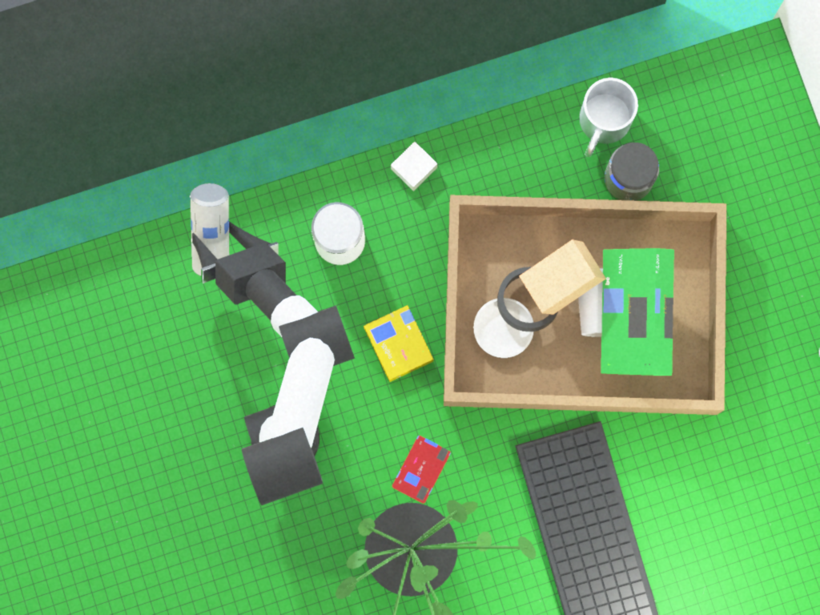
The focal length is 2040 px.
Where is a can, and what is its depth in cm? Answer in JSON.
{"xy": [338, 233], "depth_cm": 291.4}
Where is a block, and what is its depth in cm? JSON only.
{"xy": [414, 166], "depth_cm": 300.8}
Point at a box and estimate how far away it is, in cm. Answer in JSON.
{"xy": [637, 311], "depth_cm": 288.1}
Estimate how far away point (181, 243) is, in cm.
302.5
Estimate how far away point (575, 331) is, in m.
3.000
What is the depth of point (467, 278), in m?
3.012
